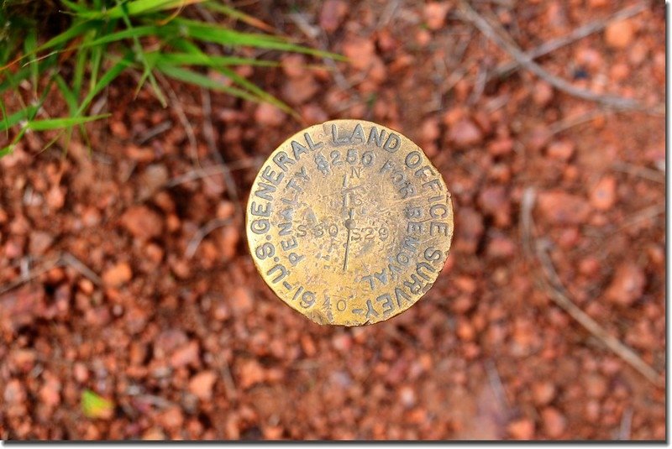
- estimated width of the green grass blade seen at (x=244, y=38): 0.4 centimeters
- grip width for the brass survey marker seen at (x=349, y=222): 6.3 centimeters
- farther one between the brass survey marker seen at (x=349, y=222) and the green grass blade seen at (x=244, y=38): the green grass blade
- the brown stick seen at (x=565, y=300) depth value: 38.7 centimeters
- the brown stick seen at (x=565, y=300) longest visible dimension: 8.8 centimeters
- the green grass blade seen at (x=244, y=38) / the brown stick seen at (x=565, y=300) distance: 16.3 centimeters
